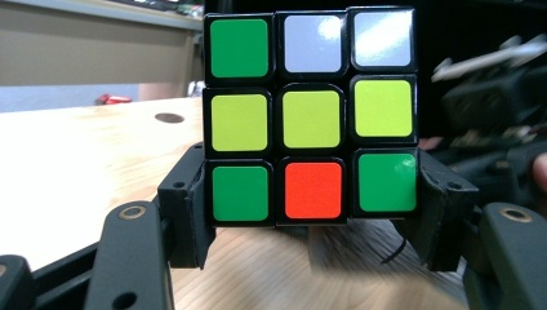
How far is the cube at (x=310, y=116) from me, looking through this camera, in centimetres? A rough figure will do. Just the number. 8
How far is point (x=457, y=208) from me, looking through this camera, in centimetres? A rough figure will do. Just the number. 7
How far is point (x=330, y=280) from me, looking through this camera, in centimetres? A rough figure will do. Just the number. 24
